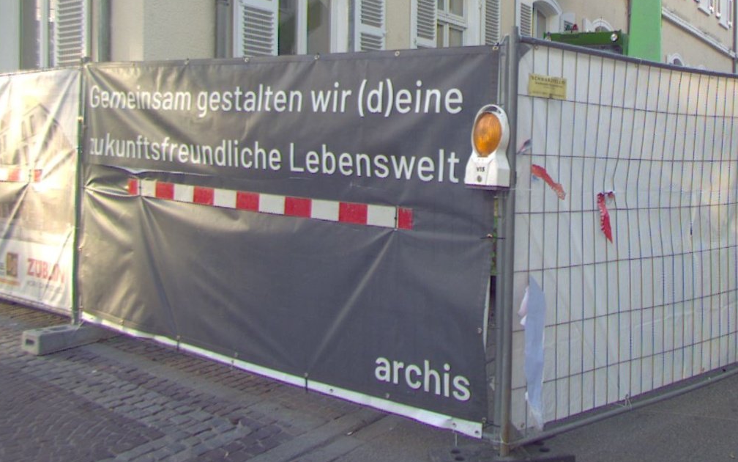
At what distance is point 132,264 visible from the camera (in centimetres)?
510

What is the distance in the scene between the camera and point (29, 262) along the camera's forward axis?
603cm

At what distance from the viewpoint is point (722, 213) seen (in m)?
4.35

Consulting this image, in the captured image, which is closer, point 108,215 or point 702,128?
point 702,128

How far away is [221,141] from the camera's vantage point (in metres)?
4.44

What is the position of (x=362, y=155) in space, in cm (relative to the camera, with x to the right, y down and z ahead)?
(-3, -37, 375)

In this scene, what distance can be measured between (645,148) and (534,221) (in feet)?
3.15

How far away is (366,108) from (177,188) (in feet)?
5.54

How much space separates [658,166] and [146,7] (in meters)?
4.23

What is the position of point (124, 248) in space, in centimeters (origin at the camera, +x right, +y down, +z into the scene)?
(-165, 10, 516)

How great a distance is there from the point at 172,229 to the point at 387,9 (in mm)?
4644

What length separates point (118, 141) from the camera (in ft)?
16.8

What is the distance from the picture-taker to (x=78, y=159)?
551cm

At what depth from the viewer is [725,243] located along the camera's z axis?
173 inches

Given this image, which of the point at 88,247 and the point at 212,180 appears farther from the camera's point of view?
the point at 88,247

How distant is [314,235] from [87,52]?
351 cm

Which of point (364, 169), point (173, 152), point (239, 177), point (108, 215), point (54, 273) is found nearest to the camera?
point (364, 169)

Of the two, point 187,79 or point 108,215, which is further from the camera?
point 108,215

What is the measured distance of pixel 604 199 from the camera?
3716 millimetres

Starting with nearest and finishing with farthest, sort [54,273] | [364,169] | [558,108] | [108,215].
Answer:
[558,108], [364,169], [108,215], [54,273]

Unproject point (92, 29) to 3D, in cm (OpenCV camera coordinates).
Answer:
(-238, -168, 641)

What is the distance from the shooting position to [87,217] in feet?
17.8

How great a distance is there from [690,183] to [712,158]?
26 cm
